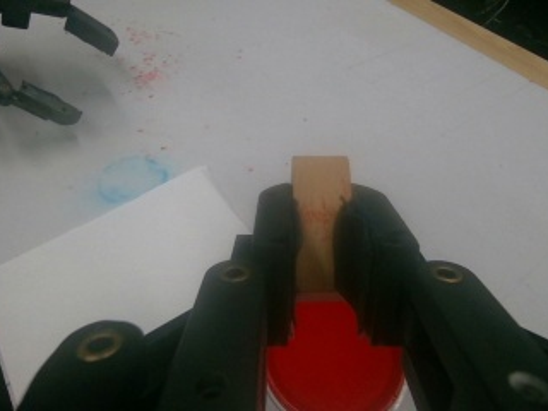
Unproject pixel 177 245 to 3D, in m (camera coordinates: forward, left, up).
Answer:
(0.239, 0.061, -0.026)

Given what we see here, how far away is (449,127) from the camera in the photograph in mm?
323

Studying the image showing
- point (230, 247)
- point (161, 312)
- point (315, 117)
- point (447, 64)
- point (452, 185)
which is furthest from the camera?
point (447, 64)

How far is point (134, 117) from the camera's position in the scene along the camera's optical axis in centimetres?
31.4

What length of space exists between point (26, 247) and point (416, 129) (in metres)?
0.305

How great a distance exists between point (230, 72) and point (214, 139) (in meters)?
0.094

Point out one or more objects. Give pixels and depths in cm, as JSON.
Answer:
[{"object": "small wooden stamp block", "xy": [321, 192], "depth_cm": 10.5}]

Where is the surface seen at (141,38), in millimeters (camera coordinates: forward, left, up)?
(389, 137, 173)

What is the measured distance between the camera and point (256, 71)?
14.31 inches

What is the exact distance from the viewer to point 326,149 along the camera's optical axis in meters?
0.299

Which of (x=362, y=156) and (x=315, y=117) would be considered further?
(x=315, y=117)

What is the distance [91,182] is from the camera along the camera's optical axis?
0.885 feet

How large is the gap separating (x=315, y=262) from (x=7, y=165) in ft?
0.906

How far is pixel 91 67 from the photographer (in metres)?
0.355

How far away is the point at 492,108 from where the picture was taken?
1.126 ft

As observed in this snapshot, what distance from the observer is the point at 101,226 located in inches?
9.71

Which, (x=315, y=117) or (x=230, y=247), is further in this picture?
(x=315, y=117)

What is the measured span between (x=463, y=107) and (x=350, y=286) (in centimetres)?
32.1
